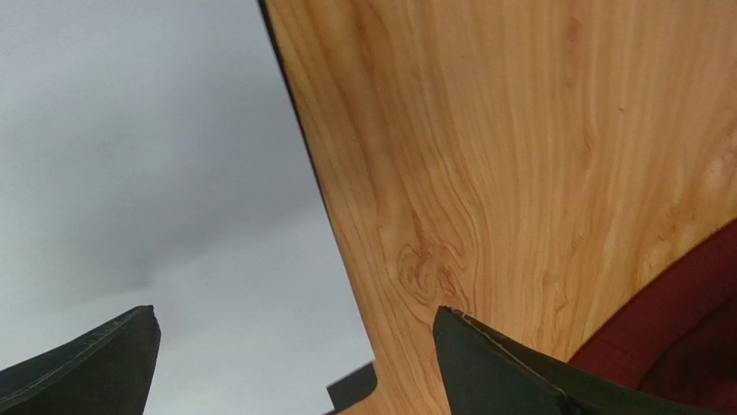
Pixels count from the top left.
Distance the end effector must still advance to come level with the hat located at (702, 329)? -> Roughly 8.5 centimeters.
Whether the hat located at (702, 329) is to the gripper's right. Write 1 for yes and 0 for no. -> 1
